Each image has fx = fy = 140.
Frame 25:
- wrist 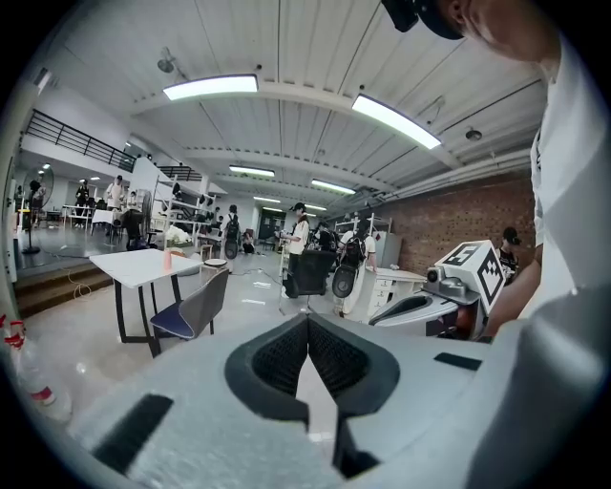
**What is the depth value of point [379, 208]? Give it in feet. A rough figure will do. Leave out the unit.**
14

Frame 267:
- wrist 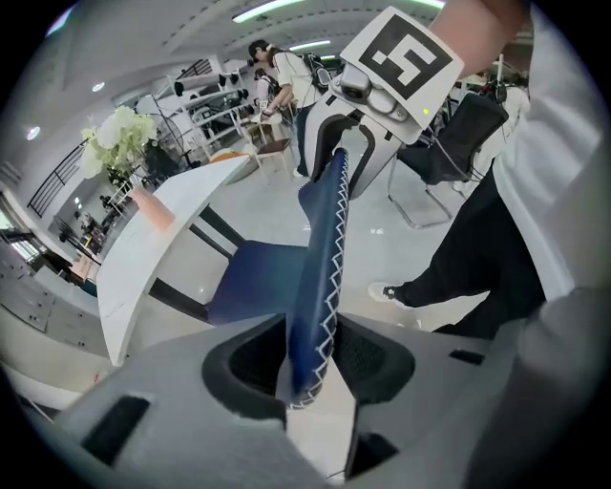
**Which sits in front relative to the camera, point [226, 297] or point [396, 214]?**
point [226, 297]

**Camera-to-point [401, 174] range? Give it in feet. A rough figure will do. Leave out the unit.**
5

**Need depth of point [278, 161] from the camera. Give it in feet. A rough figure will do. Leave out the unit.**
7

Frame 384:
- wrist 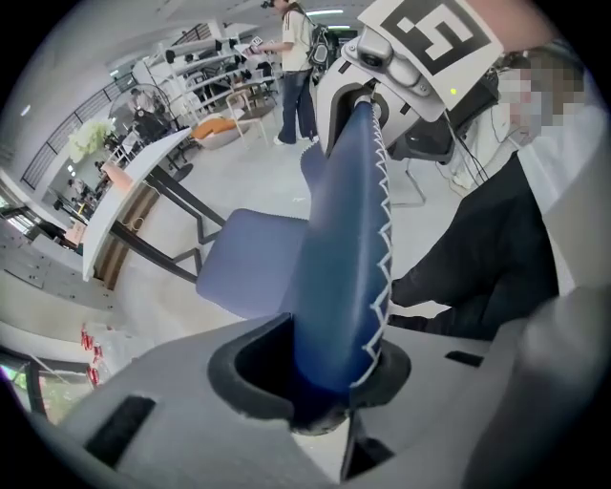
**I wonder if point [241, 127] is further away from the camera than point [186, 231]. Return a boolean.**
true

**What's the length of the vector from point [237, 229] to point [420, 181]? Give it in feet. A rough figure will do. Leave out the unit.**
5

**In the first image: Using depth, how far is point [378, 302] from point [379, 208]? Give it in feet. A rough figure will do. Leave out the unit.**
10

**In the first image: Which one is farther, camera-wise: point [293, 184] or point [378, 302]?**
point [293, 184]

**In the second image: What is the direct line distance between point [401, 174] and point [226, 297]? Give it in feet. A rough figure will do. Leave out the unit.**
7

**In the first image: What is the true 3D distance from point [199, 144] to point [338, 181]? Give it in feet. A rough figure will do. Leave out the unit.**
12

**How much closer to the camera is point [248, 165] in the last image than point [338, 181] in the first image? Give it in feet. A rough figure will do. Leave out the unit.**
8

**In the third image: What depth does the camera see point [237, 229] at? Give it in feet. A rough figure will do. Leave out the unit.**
2

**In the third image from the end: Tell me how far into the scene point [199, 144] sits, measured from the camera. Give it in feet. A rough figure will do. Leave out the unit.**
9

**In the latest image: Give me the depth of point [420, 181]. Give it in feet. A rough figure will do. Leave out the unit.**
4

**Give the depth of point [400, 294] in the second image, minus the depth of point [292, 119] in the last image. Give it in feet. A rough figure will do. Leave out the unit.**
-2

